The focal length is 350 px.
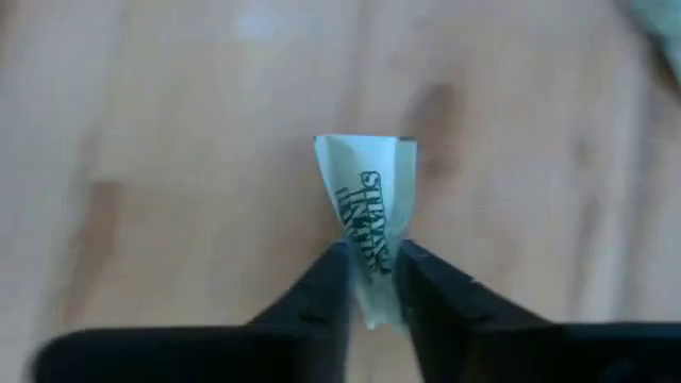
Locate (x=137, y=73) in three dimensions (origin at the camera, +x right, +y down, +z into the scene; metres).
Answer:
(-0.064, -0.037, 0.106)

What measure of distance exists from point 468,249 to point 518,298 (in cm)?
2.1

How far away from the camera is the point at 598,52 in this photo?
0.105 metres

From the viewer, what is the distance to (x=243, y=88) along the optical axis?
10.5 cm

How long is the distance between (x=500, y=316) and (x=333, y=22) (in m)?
0.092

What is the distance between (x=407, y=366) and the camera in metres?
0.100

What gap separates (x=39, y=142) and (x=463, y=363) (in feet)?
0.431

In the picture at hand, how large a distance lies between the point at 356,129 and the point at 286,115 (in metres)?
0.022

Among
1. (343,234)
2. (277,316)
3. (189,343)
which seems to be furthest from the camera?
(343,234)

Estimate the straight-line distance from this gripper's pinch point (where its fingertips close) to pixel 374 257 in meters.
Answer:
0.019

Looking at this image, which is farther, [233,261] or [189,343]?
[233,261]

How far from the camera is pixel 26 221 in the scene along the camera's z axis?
0.343 ft

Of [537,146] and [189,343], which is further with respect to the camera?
[537,146]

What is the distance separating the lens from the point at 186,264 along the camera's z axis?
10.3 cm

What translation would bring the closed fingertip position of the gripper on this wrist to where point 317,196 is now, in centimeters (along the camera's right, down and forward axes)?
(-1.8, -1.8, -1.0)

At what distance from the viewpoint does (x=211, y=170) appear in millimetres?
104

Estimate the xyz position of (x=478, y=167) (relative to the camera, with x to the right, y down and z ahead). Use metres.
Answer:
(0.040, -0.008, 0.104)

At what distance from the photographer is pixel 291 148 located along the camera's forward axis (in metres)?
0.104

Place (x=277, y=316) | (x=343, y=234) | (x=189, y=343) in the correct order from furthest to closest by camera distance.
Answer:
(x=343, y=234) > (x=277, y=316) > (x=189, y=343)

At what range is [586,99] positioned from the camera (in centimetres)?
10.4

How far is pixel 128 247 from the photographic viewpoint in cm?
10.4

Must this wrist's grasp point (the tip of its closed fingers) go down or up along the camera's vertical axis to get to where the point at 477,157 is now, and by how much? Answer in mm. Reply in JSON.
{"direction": "up", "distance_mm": 29}

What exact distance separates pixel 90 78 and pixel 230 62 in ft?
0.143

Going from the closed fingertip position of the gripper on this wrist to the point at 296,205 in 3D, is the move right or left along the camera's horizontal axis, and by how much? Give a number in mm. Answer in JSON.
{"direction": "left", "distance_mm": 24}

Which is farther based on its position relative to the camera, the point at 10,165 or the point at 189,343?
the point at 10,165

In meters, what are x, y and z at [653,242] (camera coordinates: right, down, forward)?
(0.092, 0.015, 0.102)

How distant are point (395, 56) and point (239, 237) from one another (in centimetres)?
7.1
